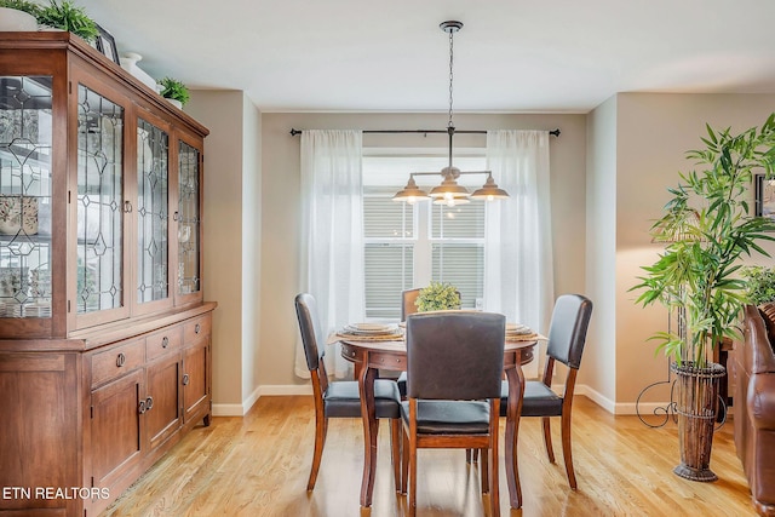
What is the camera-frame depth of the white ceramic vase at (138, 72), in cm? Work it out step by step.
Edge pixels: (119, 57), (157, 87)
Physical span parallel to the image plane: about 29.1 cm
Apparent span = sqrt((157 - 119)^2 + (87 - 57)^2) = 48 px
Focal length: about 530 px
Depth = focal length * physical span / apparent span = 530 * 29.1 / 48 = 321.3 cm
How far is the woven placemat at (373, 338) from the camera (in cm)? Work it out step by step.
Edge pixels: (335, 337), (403, 336)
Physical span parallel to the image plane: about 37.6 cm
Apparent span = sqrt((403 - 335)^2 + (337 - 336)^2) = 68 px
Depth = focal length * physical span / apparent span = 530 * 37.6 / 68 = 293.1 cm
